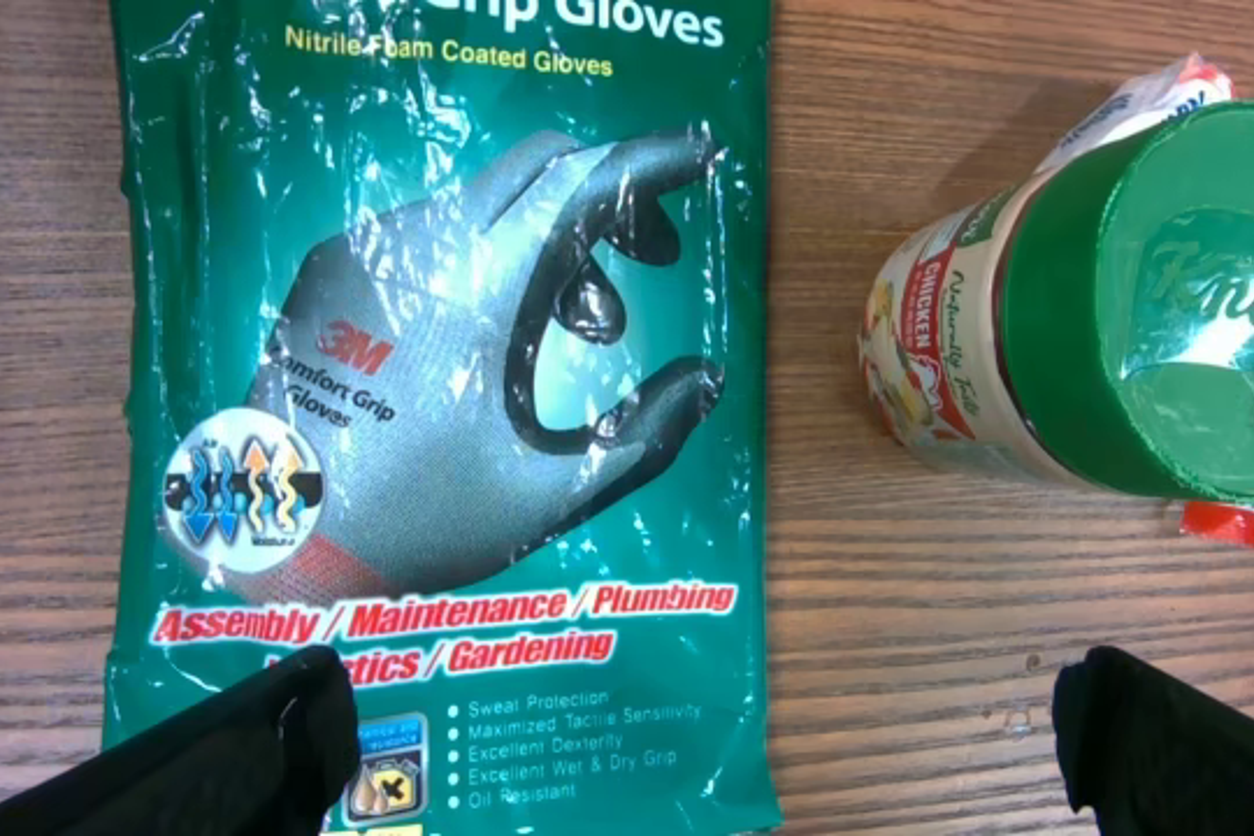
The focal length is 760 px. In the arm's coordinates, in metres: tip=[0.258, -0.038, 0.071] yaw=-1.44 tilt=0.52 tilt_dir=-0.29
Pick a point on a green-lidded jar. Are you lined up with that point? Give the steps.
Green-lidded jar: pixel (1136, 337)
Where the gripper would land: (636, 578)
Gap right in the picture: about 0.069 m
Gap up in the picture: about 0.047 m
Picture right, in the arm's axes = (cos(yaw), sin(yaw)) = (cos(-1.44), sin(-1.44)) = (0.130, -0.991)
Picture up, in the arm's axes = (-sin(yaw), cos(yaw)) = (0.991, 0.130)
Move = gap right * picture right + gap up * picture up = 0.069 * (0.130, -0.991) + 0.047 * (0.991, 0.130) = (0.056, -0.062) m
Goal = tip + move = (0.258, -0.038) + (0.056, -0.062) = (0.314, -0.100) m
Length of the move = sqrt(0.056^2 + (-0.062)^2) = 0.084 m
Lined up (within 0.02 m)? 0.084 >= 0.02, so no
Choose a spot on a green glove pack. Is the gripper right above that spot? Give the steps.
Green glove pack: pixel (444, 182)
Where the gripper would land: (636, 578)
Gap right in the picture: about -0.041 m
Gap up in the picture: about 0.083 m
Picture right, in the arm's axes = (cos(yaw), sin(yaw)) = (cos(-1.44), sin(-1.44)) = (0.130, -0.991)
Picture up, in the arm's axes = (-sin(yaw), cos(yaw)) = (0.991, 0.130)
Move = gap right * picture right + gap up * picture up = -0.041 * (0.130, -0.991) + 0.083 * (0.991, 0.130) = (0.077, 0.051) m
Goal = tip + move = (0.258, -0.038) + (0.077, 0.051) = (0.335, 0.013) m
Length of the move = sqrt(0.077^2 + 0.051^2) = 0.092 m
Lined up (within 0.02 m)? 0.092 >= 0.02, so no
